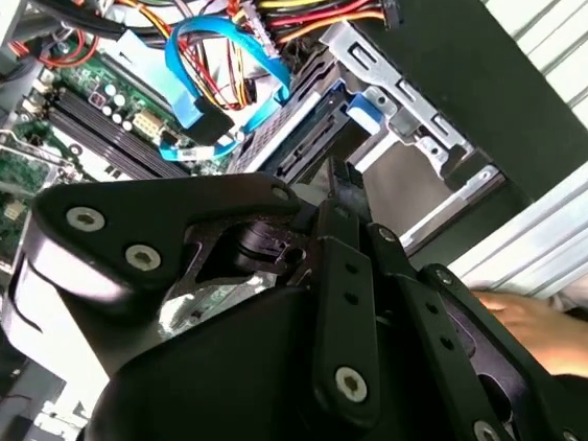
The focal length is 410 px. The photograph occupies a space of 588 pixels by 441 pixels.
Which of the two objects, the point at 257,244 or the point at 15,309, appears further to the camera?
the point at 257,244

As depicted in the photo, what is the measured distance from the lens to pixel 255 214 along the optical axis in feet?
0.35

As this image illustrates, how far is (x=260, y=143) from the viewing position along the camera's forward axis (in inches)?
9.22

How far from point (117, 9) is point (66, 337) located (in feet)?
0.85

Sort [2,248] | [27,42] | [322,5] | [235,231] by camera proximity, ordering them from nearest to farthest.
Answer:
[235,231], [322,5], [27,42], [2,248]

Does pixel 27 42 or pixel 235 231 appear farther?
pixel 27 42

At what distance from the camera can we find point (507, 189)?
0.602 ft

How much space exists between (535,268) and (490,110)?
32.9 cm

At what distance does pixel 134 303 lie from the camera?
0.07 meters

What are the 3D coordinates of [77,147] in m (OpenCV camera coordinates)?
(-0.183, -0.062, 0.351)

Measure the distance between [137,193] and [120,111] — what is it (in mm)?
277

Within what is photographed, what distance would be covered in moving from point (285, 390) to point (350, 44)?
0.436ft

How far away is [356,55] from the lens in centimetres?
16.0

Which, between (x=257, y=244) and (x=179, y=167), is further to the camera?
(x=179, y=167)

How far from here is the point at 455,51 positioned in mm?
153

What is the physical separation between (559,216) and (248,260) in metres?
0.39

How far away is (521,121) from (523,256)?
11.87 inches

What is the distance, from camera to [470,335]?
0.358ft

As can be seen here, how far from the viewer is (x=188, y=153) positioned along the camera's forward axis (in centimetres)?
30.0

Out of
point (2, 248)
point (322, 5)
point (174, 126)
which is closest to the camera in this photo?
point (322, 5)

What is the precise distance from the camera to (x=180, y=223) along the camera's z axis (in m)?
0.09

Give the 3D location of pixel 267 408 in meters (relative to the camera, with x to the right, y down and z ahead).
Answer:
(-0.004, 0.029, 0.064)

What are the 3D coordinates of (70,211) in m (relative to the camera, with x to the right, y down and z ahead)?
(-0.039, -0.002, 0.073)
